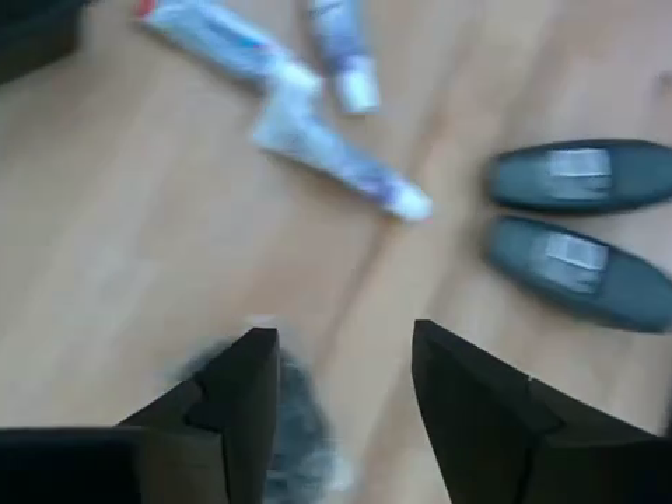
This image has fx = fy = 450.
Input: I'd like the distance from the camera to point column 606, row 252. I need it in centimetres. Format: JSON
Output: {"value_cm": 25.8}
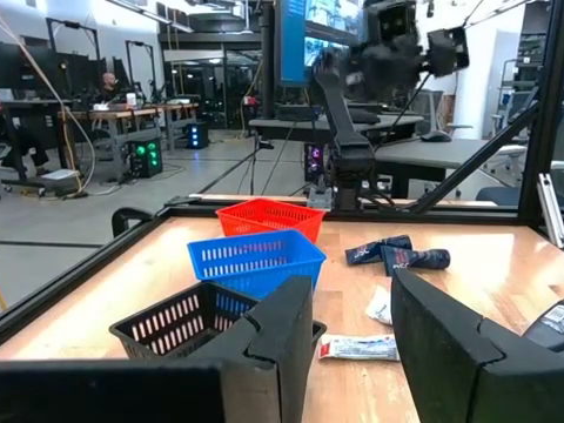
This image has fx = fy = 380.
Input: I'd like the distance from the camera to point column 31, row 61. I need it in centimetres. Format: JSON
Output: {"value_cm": 368.2}
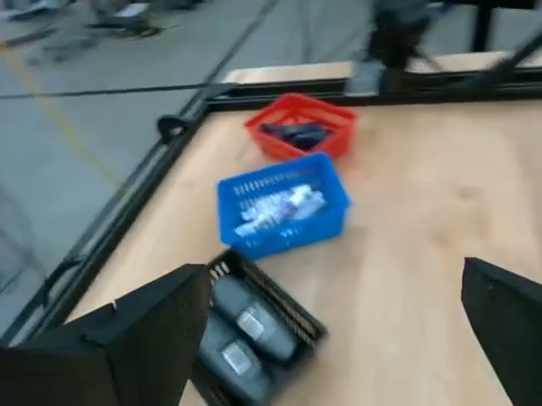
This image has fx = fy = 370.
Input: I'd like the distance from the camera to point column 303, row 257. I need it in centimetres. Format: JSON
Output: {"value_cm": 44.4}
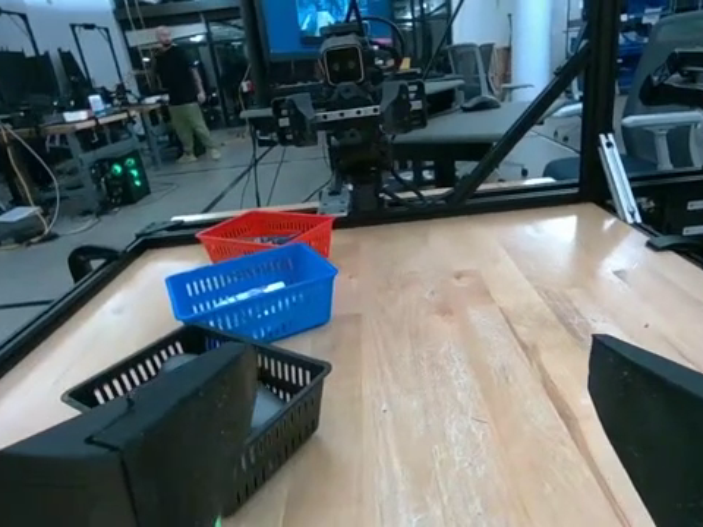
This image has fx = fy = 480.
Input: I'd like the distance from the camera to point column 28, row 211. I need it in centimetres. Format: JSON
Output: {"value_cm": 396.0}
